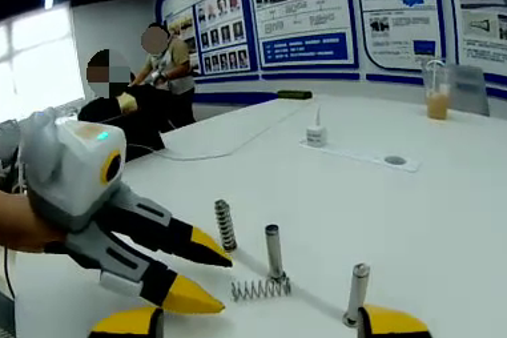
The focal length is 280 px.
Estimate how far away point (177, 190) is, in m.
0.455
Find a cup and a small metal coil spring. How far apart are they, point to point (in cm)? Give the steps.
Cup: at (435, 72), depth ≈ 64.3 cm
Small metal coil spring: at (254, 289), depth ≈ 23.7 cm
Offset in the image plane ≈ 64.3 cm
Depth offset = 64.3 - 23.7 = 40.6 cm
Distance = sqrt(offset in the image plane^2 + depth offset^2) = sqrt(64.3^2 + 40.6^2) = 76.0 cm
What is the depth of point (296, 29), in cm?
241.2
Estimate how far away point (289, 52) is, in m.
2.591
